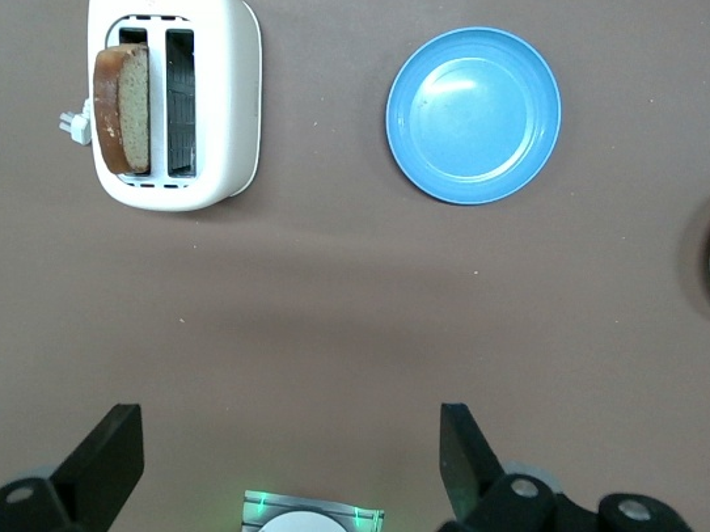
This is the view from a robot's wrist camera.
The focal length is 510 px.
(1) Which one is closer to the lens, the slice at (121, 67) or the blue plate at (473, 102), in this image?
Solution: The slice
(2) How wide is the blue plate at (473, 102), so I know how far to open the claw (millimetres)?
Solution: 196 millimetres
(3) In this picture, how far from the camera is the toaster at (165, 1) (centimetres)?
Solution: 43.2 centimetres
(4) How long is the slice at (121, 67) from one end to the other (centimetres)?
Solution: 10.2 centimetres
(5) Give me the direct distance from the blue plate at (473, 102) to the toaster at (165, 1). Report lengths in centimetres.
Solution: 34.9 centimetres
